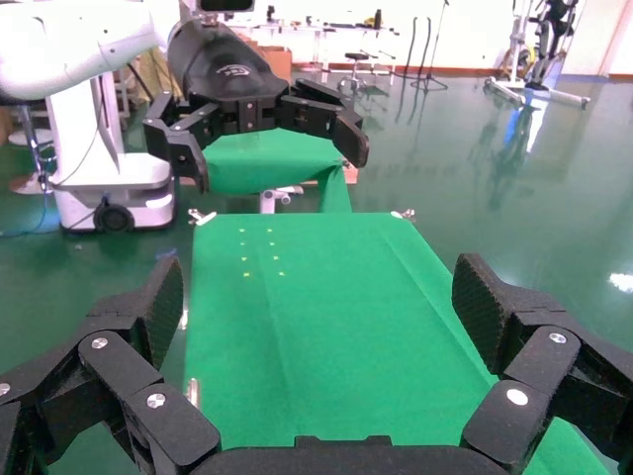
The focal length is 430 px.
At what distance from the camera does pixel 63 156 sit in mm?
1742

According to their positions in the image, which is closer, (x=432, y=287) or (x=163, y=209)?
(x=432, y=287)

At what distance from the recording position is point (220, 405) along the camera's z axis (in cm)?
63.1

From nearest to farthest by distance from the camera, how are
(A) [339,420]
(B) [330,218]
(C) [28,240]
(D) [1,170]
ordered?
(A) [339,420], (B) [330,218], (C) [28,240], (D) [1,170]

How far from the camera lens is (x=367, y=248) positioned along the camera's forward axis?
101.3 centimetres

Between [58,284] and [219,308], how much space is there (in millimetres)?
1143

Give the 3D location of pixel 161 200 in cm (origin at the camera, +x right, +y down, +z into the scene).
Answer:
(-71.7, -17.1, 195.5)

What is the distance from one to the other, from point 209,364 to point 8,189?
2194 mm

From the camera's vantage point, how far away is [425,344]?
2.506 ft

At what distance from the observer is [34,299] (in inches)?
60.26

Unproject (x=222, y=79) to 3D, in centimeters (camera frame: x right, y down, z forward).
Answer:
(-7.0, -11.6, 31.3)

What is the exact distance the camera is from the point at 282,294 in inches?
33.82

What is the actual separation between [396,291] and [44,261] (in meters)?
1.537

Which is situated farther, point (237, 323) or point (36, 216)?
point (36, 216)

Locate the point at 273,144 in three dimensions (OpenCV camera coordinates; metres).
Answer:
(-0.159, -0.337, 1.571)

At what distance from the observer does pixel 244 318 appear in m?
0.795

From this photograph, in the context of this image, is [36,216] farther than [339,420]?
Yes

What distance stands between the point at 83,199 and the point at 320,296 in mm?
1426

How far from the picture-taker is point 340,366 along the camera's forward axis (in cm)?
71.3

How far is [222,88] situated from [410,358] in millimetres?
575

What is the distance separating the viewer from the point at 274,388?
665 mm

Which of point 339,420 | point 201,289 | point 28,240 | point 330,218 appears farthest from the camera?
point 28,240

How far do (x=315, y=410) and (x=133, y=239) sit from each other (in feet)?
4.974
